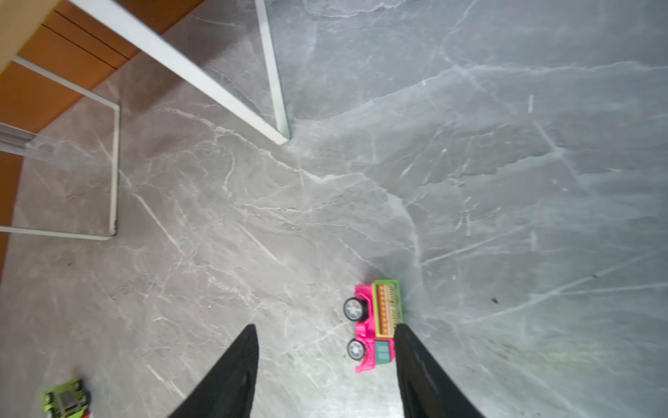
Gripper aimed at the pink-and-green plastic vehicle at (374, 307), within 0.02 m? Yes or no?

No.

Looking down from my wrist, is the green toy vehicle at (66, 399) off to my left? Yes or no?

Yes.

What is the projected distance from the fingertips to the pink-and-green plastic vehicle at (374, 307) along the approach direction? Give it in metres.

0.040 m.

Robot self-check: advance 0.038 m in gripper direction; still short of the green toy vehicle at (66, 399)? Yes or no?

Yes.

Based on the wrist camera, what up or down move of the end effector aligns it with the green toy vehicle at (66, 399)? Give it in metres.

0.222 m down.

